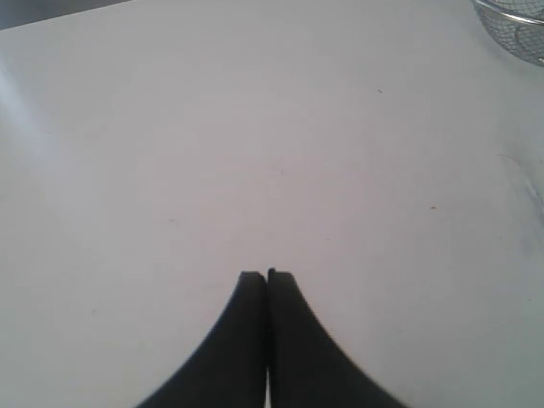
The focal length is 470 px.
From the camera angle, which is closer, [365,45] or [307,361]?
[307,361]

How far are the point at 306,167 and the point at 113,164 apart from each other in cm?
16.0

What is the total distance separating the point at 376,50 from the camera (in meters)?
0.439

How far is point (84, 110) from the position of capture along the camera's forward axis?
44.8 cm

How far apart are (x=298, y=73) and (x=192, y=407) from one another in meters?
0.398

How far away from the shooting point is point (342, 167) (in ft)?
1.114

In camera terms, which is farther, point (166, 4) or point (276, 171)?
point (166, 4)

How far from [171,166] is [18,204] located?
0.122m

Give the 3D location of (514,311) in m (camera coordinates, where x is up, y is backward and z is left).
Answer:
(-0.054, -0.250, -0.123)

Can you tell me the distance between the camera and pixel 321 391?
0.230 feet

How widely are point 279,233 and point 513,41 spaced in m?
0.249

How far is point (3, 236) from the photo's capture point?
345mm

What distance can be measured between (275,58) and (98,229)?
0.240 meters

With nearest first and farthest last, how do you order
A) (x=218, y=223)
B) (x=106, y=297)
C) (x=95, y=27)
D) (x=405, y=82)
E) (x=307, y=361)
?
(x=307, y=361)
(x=106, y=297)
(x=218, y=223)
(x=405, y=82)
(x=95, y=27)

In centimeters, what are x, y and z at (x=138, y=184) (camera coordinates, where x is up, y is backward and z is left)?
(1.5, -36.1, 10.3)

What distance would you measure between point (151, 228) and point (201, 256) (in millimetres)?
49

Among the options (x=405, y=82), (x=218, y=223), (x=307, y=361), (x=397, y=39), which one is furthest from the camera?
(x=397, y=39)

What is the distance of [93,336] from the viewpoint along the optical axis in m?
0.276

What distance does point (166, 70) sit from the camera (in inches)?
18.81

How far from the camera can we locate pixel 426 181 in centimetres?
31.9

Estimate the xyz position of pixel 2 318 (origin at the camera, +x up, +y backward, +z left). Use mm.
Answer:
(-71, -295, 167)

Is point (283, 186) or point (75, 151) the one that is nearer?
point (283, 186)

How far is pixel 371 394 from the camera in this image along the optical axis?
0.070 meters
